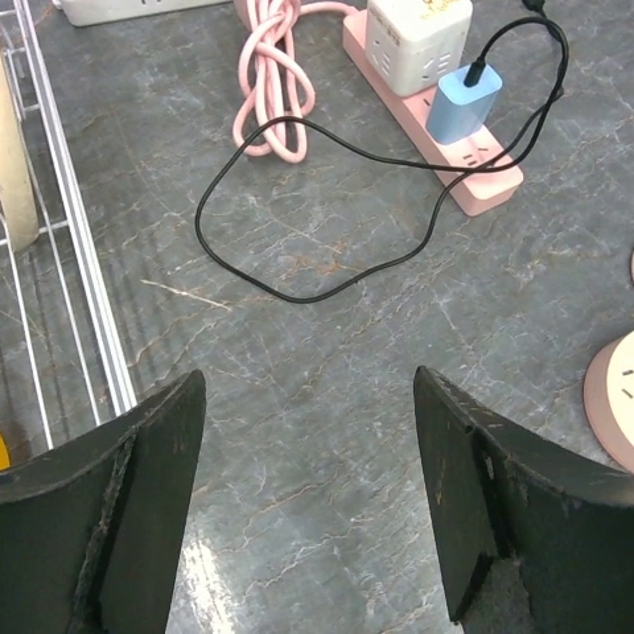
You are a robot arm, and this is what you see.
### How far past the fingertips, in the pointing direction, is the white adapter seen at (x=415, y=36)?
about 282 mm

### depth from camera for the plug seen at (x=461, y=106)
about 345 mm

### Estimate the distance from the fingertips to the pink power strip seen at (x=482, y=192).
about 272 mm

### Sideways move to line up with the white adapter seen at (x=415, y=36), please.
69 mm to the right

### So is the plug seen at (x=461, y=106) left of the fingers, or right of them?
right

